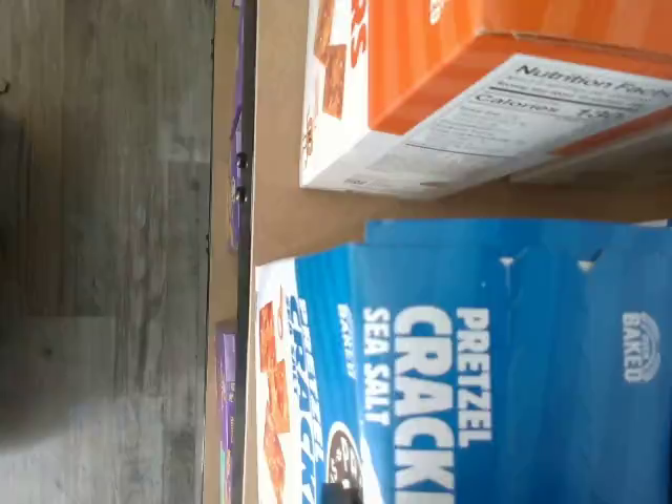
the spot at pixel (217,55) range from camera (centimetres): 96.8
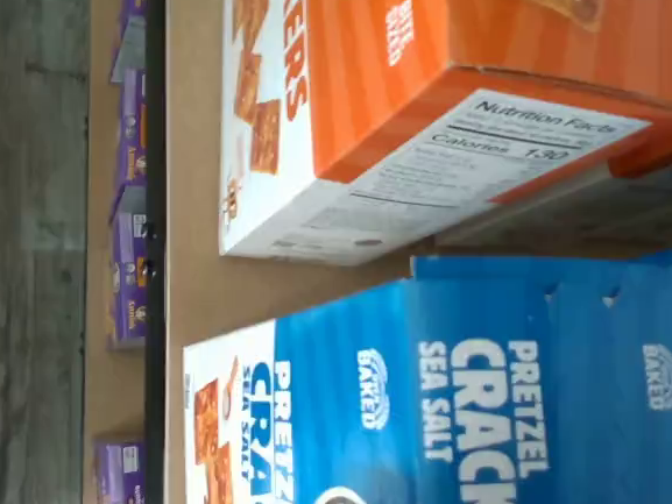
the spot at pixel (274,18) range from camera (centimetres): 25.8
